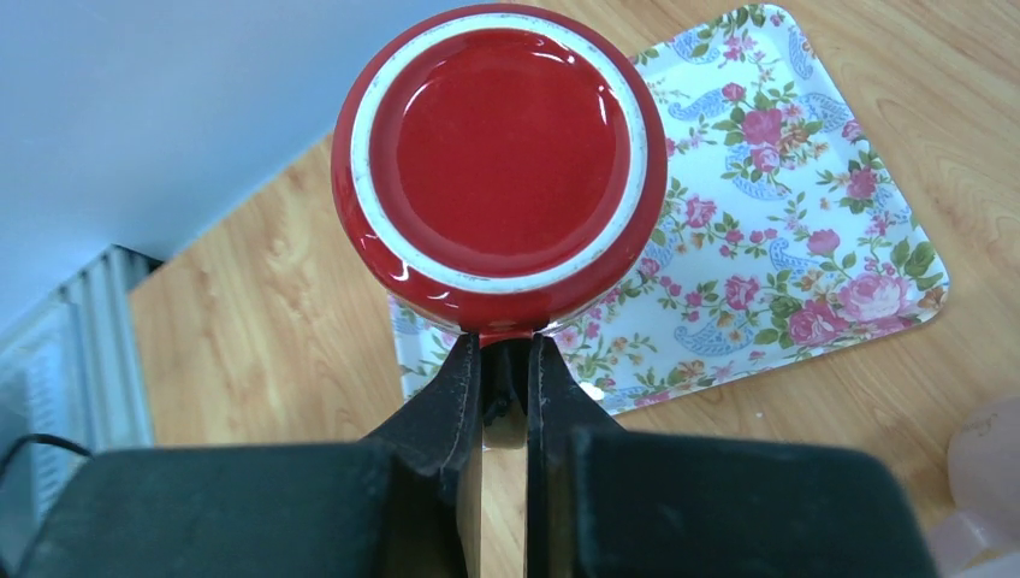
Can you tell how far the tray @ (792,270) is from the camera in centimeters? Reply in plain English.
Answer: From the viewpoint of this photo, the tray @ (792,270) is 27.9 cm away.
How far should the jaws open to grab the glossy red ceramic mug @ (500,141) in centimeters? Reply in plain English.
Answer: Side to side, the width of the glossy red ceramic mug @ (500,141) is about 7.9 cm.
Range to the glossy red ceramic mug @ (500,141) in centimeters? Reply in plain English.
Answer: From the viewpoint of this photo, the glossy red ceramic mug @ (500,141) is 12.1 cm away.
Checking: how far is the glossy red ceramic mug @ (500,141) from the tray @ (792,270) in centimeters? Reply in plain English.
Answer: A straight line from the glossy red ceramic mug @ (500,141) to the tray @ (792,270) would be 22.4 cm long.
